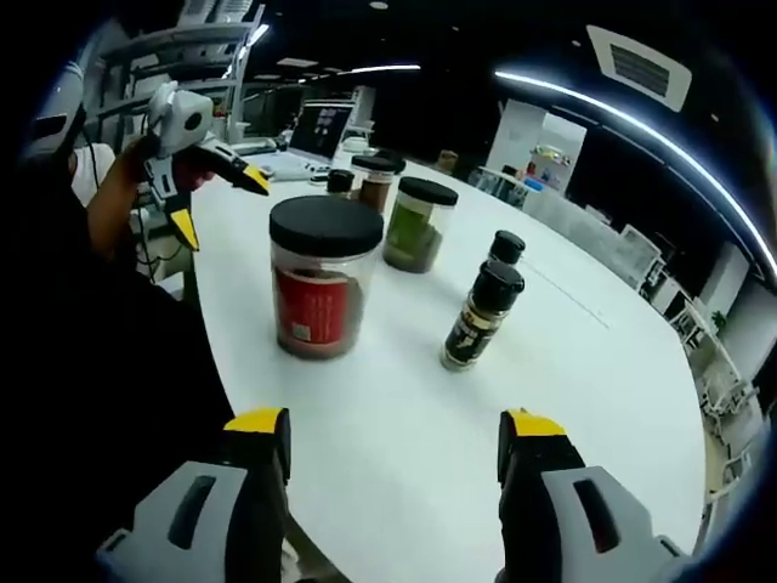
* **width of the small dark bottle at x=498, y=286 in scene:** 1.3 inches
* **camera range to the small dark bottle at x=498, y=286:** 7.1 inches
